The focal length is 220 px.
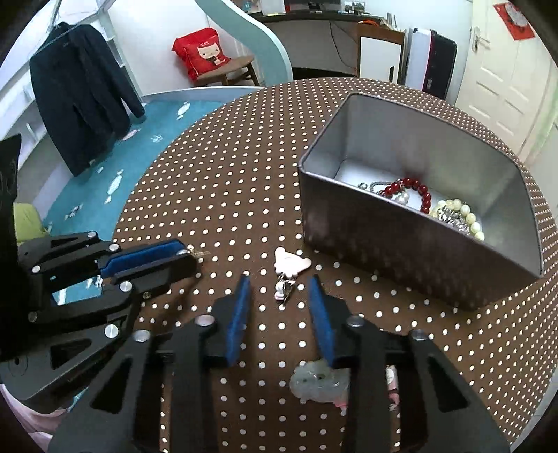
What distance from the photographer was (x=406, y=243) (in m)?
0.085

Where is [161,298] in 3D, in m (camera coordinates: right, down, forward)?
(-0.085, 0.052, 0.134)

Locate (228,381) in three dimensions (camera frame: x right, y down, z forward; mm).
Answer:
(-30, 92, 101)

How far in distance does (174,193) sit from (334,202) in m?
0.158

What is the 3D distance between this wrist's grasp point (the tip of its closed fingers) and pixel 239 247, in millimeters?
41

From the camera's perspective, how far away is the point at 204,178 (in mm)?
191

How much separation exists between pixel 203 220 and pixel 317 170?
3.94 inches

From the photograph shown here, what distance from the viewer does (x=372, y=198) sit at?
0.249 feet

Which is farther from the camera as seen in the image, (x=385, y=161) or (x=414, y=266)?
(x=385, y=161)

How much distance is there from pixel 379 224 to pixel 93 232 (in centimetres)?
17.3

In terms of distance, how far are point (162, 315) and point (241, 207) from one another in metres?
0.103

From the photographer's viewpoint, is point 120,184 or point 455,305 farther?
point 120,184

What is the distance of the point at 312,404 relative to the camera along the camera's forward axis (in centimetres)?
8.9

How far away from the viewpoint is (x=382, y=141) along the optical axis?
143mm

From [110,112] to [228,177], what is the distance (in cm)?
117.9

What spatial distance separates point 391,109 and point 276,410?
8.00 inches

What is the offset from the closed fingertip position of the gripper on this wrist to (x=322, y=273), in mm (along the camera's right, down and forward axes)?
(26, -8, 2)

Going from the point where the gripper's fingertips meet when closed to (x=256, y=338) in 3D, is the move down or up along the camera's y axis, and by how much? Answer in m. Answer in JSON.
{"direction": "down", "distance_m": 0.029}

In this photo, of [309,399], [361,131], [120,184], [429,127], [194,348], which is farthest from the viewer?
[120,184]

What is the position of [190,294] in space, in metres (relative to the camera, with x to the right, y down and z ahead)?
(-0.060, 0.046, 0.134)

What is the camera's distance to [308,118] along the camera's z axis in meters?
0.223

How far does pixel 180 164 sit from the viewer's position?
21.0 cm

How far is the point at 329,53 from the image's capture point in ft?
4.984

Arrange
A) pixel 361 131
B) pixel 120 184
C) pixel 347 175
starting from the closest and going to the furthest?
pixel 361 131, pixel 347 175, pixel 120 184

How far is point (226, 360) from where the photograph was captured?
2.50 inches

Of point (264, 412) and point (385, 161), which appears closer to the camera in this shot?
point (264, 412)

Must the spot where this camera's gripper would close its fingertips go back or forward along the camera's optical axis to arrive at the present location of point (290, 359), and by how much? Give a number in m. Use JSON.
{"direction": "back", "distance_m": 0.023}
